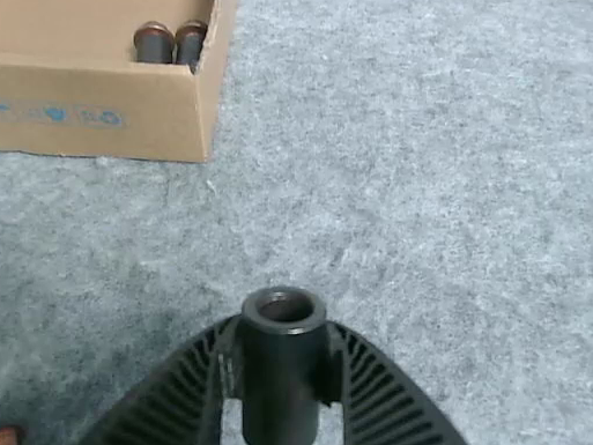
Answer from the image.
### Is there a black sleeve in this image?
yep

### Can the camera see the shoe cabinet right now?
nope

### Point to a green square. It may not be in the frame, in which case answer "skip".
skip

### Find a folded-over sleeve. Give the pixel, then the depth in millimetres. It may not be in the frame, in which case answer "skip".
skip

